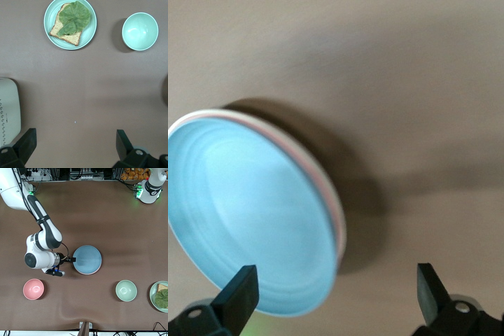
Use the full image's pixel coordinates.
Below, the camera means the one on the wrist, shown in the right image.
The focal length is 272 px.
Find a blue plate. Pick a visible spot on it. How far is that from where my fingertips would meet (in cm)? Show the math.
Where the fingertips would meet: at (338, 267), depth ≈ 16.4 cm
Blue plate: at (243, 211), depth ≈ 27.2 cm
Ahead = object depth − fingertip depth = 27.2 − 16.4 = 10.8 cm
Right of the fingertips ≈ -10.4 cm
Down from the fingertips ≈ -1.7 cm
Total distance = √(ahead² + right² + down²) = √(10.8² + (-10.4)² + (-1.7)²) = 15.1 cm
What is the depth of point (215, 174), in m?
0.264
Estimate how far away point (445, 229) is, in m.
0.224
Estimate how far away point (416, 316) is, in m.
0.288
